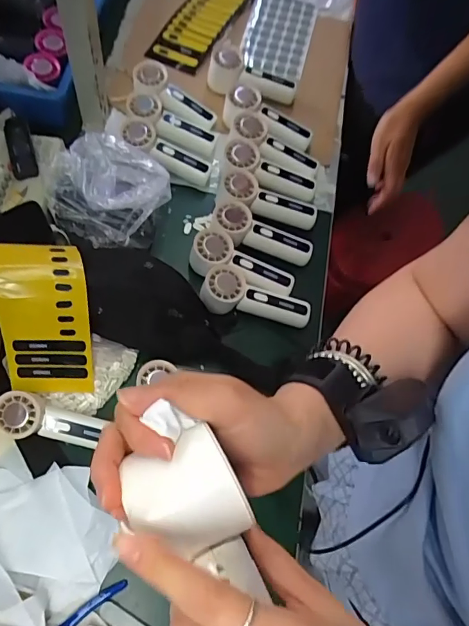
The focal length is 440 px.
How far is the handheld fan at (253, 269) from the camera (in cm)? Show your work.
Edge pixels: (190, 253), (294, 279)
Actual size ≈ 15.9 cm
Apparent size = √((294 − 190)² + (279 − 253)²) = 107 px
Distance from the camera = focal length × actual size / apparent size = 440 × 15.9 / 107 = 65.4 cm
